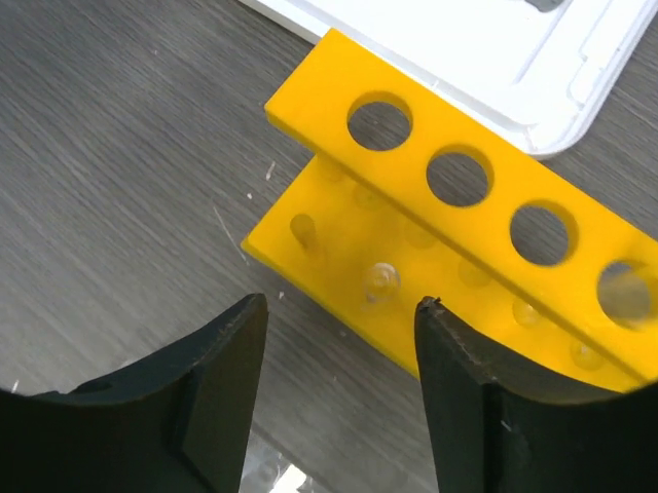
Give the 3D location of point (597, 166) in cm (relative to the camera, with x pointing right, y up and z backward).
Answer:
(14.5, 4.3, -23.3)

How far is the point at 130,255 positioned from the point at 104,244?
15mm

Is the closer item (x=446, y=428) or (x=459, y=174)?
(x=446, y=428)

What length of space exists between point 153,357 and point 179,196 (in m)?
0.160

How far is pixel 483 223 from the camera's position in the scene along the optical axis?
5.42 inches

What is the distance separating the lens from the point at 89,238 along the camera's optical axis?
9.31 inches

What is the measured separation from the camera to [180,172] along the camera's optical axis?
0.795 feet

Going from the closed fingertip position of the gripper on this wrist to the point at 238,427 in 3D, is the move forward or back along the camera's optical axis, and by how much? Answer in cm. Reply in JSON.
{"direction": "back", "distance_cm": 3.6}

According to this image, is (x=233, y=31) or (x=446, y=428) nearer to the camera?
(x=446, y=428)

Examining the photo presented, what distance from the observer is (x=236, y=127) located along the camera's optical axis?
247mm

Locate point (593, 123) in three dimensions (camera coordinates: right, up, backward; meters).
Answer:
(0.147, 0.068, -0.241)

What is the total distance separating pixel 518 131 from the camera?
232mm

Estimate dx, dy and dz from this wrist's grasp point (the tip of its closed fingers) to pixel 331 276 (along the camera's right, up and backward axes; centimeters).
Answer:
(-0.1, 0.5, -6.3)

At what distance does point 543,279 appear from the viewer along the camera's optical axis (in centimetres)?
13.3

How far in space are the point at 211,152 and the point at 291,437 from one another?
153mm

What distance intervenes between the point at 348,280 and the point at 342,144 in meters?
0.083

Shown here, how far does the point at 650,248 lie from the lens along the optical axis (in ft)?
0.442

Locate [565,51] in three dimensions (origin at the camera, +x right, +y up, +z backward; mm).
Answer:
(130, 107, -238)

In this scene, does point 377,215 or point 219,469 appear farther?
point 377,215

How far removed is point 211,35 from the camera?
0.260 meters

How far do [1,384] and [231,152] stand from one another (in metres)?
0.163

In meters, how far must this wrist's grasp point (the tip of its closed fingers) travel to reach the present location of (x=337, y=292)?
0.062

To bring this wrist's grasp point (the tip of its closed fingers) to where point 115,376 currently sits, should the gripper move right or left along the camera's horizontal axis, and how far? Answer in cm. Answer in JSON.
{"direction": "left", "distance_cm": 4.2}

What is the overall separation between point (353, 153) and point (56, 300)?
0.180m

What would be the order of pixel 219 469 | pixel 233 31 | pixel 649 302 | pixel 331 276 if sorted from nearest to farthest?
pixel 219 469
pixel 649 302
pixel 331 276
pixel 233 31

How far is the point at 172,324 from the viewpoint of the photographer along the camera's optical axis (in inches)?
8.87

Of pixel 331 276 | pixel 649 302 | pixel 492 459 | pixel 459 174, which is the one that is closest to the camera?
pixel 492 459
